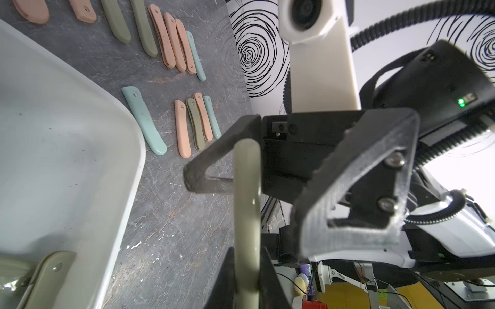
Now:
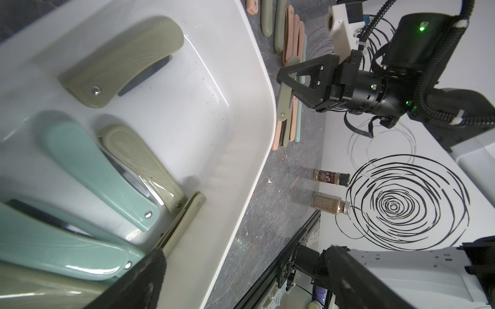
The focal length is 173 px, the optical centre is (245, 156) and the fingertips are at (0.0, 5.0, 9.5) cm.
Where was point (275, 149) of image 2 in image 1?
[187, 157]
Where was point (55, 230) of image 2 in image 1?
out of view
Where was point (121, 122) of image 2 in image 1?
out of view
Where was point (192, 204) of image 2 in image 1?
[42, 273]
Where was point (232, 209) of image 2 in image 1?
[103, 252]
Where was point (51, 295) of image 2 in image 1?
out of view
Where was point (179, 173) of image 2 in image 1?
[18, 243]
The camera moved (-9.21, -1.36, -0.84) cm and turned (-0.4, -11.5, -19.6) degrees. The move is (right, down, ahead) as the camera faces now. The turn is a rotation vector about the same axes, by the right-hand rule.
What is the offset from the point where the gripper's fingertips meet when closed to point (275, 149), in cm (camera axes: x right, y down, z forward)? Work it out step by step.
Match in image 1: (187, 157)
Lens distortion: small
Without the rotation = (187, 157) rotated by (0.4, 11.5, 19.6) degrees = (226, 143)
Disparity in x = 226 - 275 = -49 px
Pixels from centre = 226 - 245 = -19 px
Depth = (focal length * move right - pixels from centre * move ahead) / disparity = (173 * (-9.21) - (-19) * (-0.84)) / (-49) = (-1593.33 - 15.96) / (-49) = -1609.29 / (-49) = 32.8 cm
Right of the camera ~ 5.8 cm
Down from the camera ~ -1.2 cm
Offset = (right, down, depth) - fingertips = (5.8, -1.2, 32.8) - (0.0, 5.0, 9.5) = (5.8, -6.2, 23.3) cm
Between the fingers? no
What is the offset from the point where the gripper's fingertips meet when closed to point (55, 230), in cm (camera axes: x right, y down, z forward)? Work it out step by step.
Match in image 1: out of view, so can't triangulate
Estimated depth ~ 9.8 cm
Right of the camera ~ -10.8 cm
Down from the camera ~ 3.9 cm
Offset = (right, down, depth) - fingertips = (-10.8, 3.9, 9.8) - (0.0, 5.0, 9.5) = (-10.8, -1.1, 0.3) cm
Between the fingers? no
